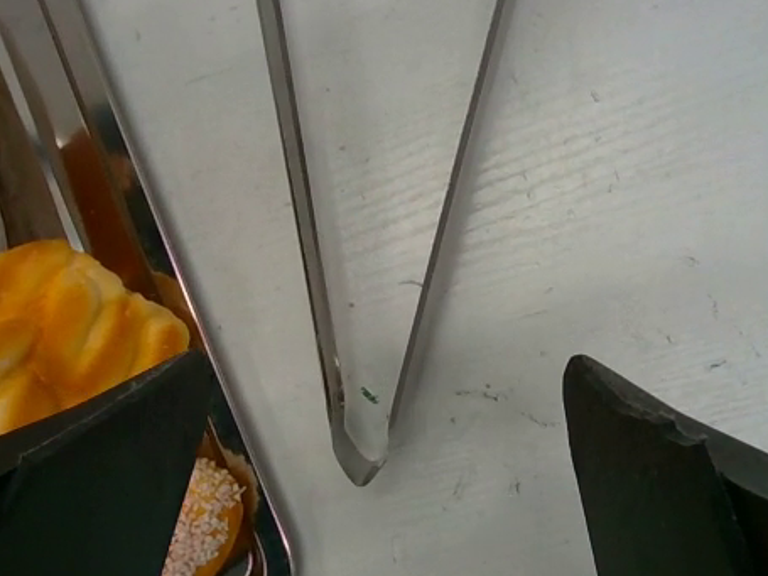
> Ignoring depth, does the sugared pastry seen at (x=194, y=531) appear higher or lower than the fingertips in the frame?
Lower.
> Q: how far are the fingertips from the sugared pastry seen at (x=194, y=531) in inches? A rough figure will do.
5 inches.
